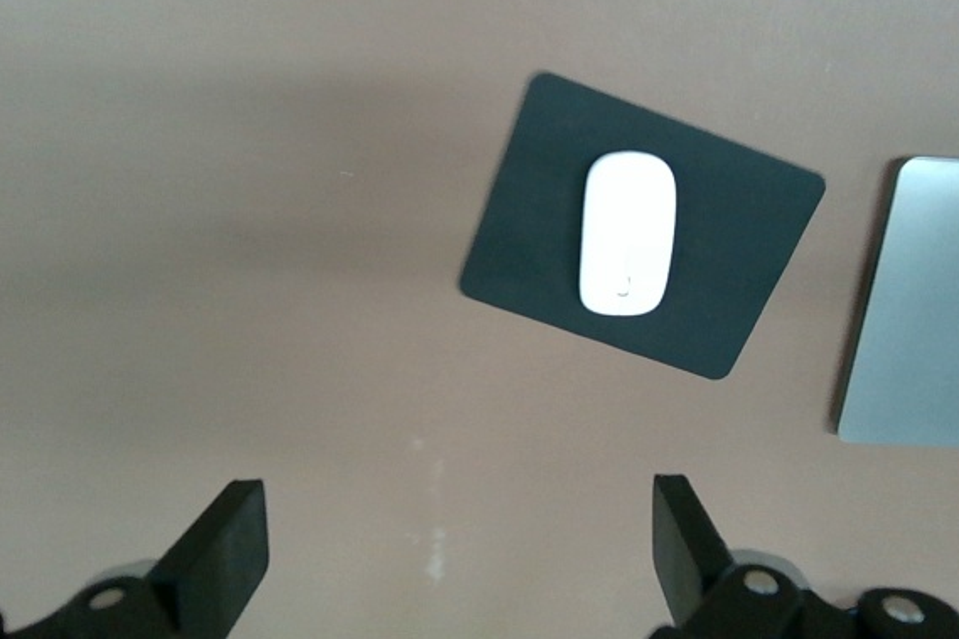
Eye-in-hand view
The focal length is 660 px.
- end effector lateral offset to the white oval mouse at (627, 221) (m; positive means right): 0.089
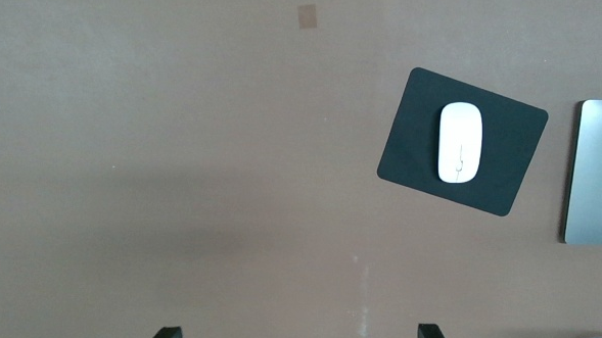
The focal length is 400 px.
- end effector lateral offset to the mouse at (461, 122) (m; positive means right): 0.193
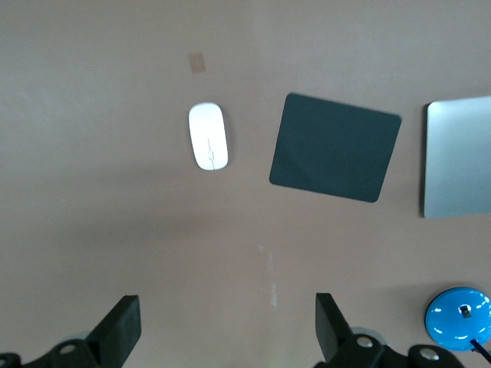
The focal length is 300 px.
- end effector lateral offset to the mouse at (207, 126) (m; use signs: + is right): -0.059
